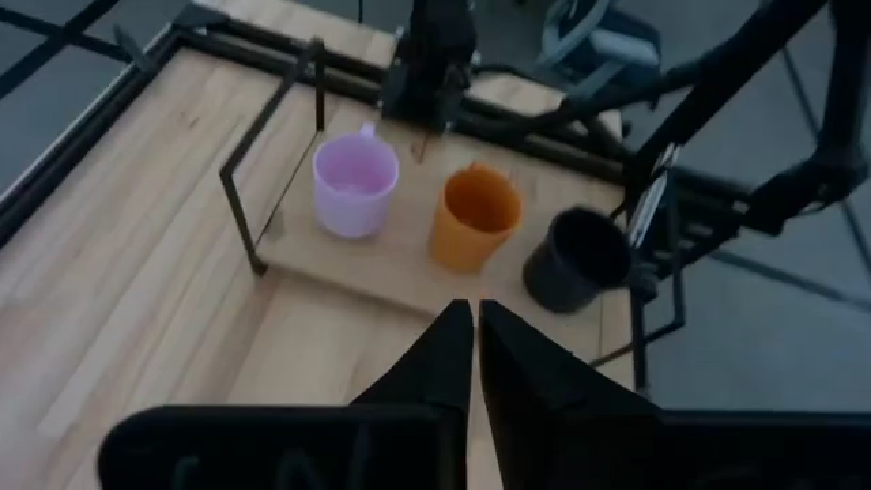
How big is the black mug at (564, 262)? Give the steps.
Real span ≈ 12.6 cm
Endpoints: (525, 284), (621, 233)
Span in pixels = sqrt((621 - 525)^2 + (284 - 233)^2) = 109 px
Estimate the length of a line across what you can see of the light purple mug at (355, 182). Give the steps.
Real span ≈ 11.3 cm
Endpoints: (355, 134), (355, 237)
Span in pixels = 237 - 134 = 103 px
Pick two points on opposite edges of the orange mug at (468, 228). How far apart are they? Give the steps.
Real span ≈ 12.1 cm
Endpoints: (449, 268), (497, 172)
Span in pixels = sqrt((497 - 449)^2 + (268 - 172)^2) = 107 px
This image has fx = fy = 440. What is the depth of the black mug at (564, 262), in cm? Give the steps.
Depth = focal length * real span / span in pixels = 440 * 12.6 / 109 = 50.9 cm
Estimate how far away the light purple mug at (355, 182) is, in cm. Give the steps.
Depth = focal length * real span / span in pixels = 440 * 11.3 / 103 = 48.3 cm
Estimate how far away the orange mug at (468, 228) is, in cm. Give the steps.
Depth = focal length * real span / span in pixels = 440 * 12.1 / 107 = 49.8 cm
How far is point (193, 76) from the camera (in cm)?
64.6
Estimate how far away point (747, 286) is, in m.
1.982
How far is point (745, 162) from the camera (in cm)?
221.1
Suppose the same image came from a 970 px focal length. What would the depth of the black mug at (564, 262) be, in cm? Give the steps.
Depth = focal length * real span / span in pixels = 970 * 12.6 / 109 = 112.1 cm
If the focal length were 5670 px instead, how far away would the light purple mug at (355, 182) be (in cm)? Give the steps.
Depth = focal length * real span / span in pixels = 5670 * 11.3 / 103 = 622.0 cm
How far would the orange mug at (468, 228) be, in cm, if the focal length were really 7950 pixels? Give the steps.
Depth = focal length * real span / span in pixels = 7950 * 12.1 / 107 = 899.0 cm
